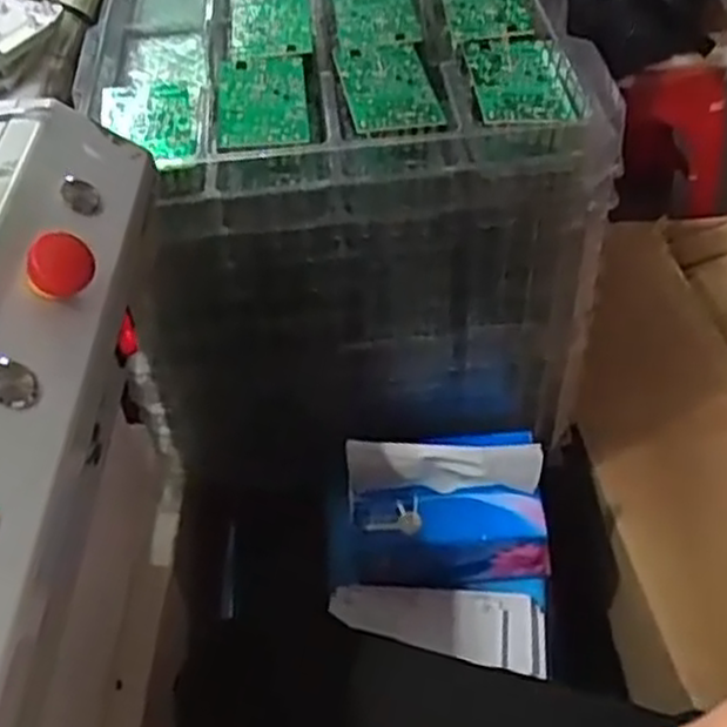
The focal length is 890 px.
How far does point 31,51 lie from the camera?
72.1cm

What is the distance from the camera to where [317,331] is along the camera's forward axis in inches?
26.17

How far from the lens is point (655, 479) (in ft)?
2.788

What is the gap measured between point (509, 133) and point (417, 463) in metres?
0.258

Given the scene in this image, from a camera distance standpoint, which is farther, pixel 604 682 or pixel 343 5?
pixel 604 682

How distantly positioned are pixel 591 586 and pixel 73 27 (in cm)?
70.1

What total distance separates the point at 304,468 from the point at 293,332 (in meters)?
0.166

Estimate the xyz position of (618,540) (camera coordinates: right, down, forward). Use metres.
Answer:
(0.234, 0.161, 0.851)

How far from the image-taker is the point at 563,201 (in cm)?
58.8

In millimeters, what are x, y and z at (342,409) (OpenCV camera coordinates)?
(-17, 36, 724)

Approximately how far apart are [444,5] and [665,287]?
0.482 m

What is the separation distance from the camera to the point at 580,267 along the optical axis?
0.642m

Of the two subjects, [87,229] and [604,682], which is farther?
[604,682]

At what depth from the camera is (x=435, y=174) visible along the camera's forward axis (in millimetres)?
565

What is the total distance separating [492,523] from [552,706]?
0.158 m

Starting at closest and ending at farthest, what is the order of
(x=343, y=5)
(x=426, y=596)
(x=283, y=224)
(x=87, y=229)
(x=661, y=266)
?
(x=87, y=229) < (x=283, y=224) < (x=343, y=5) < (x=426, y=596) < (x=661, y=266)

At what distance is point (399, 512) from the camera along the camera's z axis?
0.709 metres

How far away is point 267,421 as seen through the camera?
2.418 ft

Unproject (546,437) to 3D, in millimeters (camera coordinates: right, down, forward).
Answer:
(155, 62, 777)

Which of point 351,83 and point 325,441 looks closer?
point 351,83

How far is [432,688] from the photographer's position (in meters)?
0.587

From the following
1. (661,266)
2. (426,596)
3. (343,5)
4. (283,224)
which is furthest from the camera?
(661,266)
